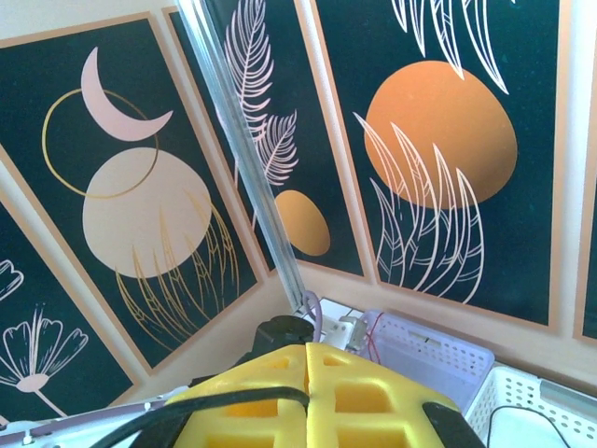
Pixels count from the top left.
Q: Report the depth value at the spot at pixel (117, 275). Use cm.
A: 68.5 cm.
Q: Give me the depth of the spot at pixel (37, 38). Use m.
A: 0.550 m.
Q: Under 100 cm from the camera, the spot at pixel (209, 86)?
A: Yes.
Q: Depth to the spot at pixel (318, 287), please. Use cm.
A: 96.6 cm.
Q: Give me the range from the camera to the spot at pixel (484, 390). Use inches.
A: 21.7 in.
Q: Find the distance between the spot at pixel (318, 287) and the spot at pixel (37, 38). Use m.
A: 0.753 m.
